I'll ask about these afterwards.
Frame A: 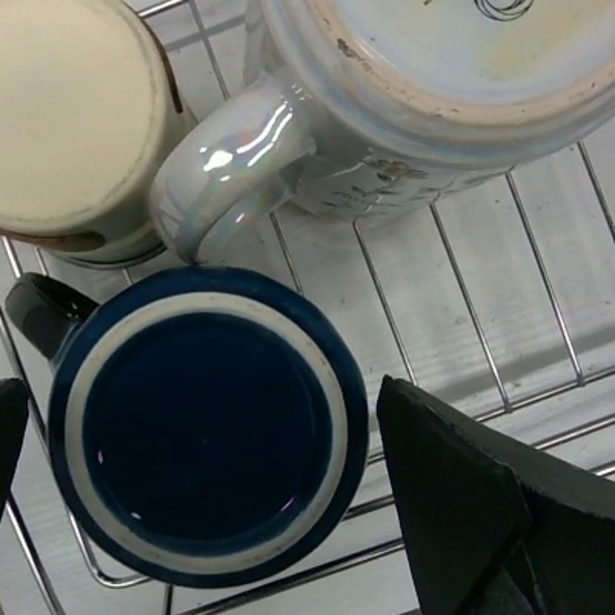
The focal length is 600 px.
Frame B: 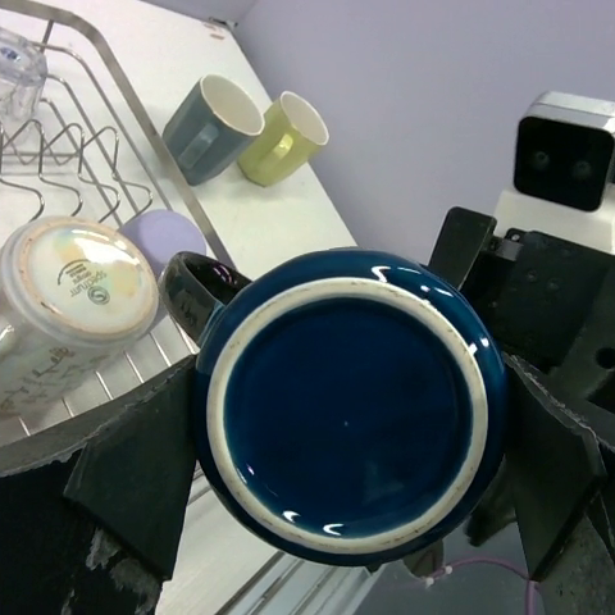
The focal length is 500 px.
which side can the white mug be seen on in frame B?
left
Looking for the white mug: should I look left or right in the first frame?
right
